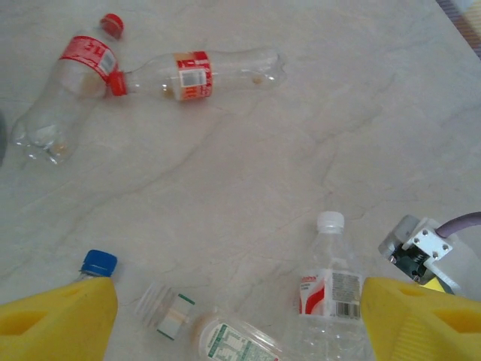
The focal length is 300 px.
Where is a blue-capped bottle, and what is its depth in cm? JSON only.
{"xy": [98, 263], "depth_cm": 28.6}
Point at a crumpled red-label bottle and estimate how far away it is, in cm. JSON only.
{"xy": [64, 83], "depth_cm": 34.0}
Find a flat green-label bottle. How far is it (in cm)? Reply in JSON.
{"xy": [219, 339], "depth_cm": 26.4}
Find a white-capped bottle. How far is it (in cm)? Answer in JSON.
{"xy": [331, 286], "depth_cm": 30.3}
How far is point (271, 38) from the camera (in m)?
0.51
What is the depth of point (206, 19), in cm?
49.8
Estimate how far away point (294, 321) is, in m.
0.34
